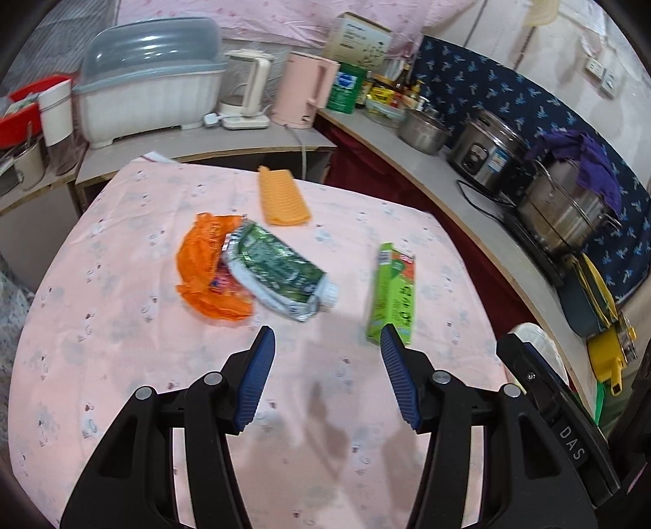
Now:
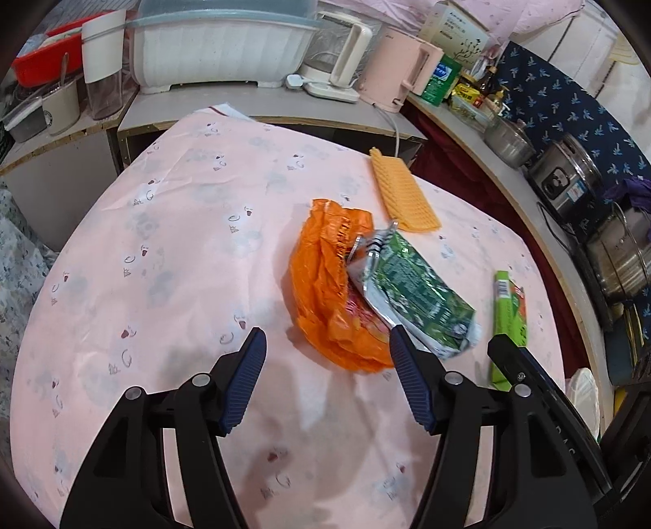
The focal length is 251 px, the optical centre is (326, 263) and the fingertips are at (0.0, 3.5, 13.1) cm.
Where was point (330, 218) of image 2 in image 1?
[205, 224]
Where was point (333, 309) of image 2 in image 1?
[206, 282]
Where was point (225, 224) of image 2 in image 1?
[147, 241]
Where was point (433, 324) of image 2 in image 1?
[288, 287]
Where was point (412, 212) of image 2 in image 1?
[286, 210]
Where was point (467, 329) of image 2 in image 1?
[316, 287]
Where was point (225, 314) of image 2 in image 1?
[145, 295]
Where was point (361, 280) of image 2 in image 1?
[227, 262]
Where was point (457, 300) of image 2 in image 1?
[312, 268]
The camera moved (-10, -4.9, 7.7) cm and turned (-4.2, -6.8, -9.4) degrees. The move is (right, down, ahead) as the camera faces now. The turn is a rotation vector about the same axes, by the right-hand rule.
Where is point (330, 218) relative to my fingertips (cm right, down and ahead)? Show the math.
In image 1: (205, 224)
Lens distortion: too large to triangulate
Depth by eye ≈ 19.4 cm
Right of the camera = (x − centre x) × depth / focal length = (330 − 326) × 19.4 / 251 = 0.3 cm
Down from the camera = (y − centre y) × depth / focal length = (218 − 263) × 19.4 / 251 = -3.5 cm
From the fingertips = (right, down, depth) − fingertips = (0.3, -3.5, 19.4) − (0.0, 3.5, 13.1) = (0.3, -7.0, 6.3) cm
Between the fingers? no
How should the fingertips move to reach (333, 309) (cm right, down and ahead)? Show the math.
In image 1: (206, 282)
Lens distortion: too large to triangulate
Depth by eye ≈ 14.5 cm
Right of the camera = (x − centre x) × depth / focal length = (333 − 326) × 14.5 / 251 = 0.4 cm
Down from the camera = (y − centre y) × depth / focal length = (309 − 263) × 14.5 / 251 = 2.7 cm
From the fingertips = (right, down, depth) − fingertips = (0.4, 2.7, 14.5) − (0.0, 3.5, 13.1) = (0.4, -0.8, 1.4) cm
Between the fingers? no
